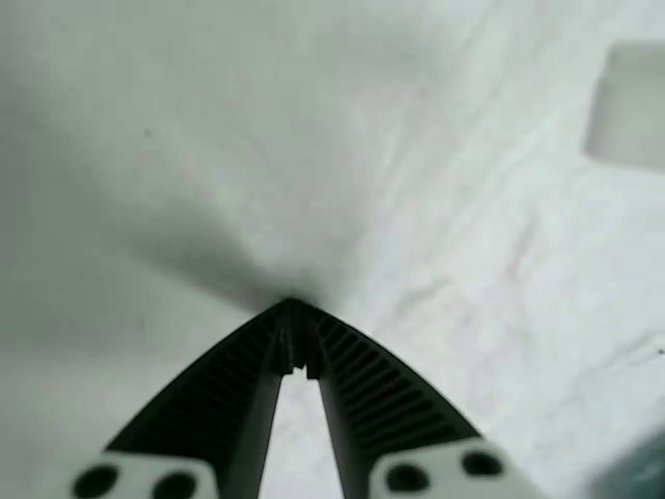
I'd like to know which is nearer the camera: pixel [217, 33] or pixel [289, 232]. Pixel [217, 33].
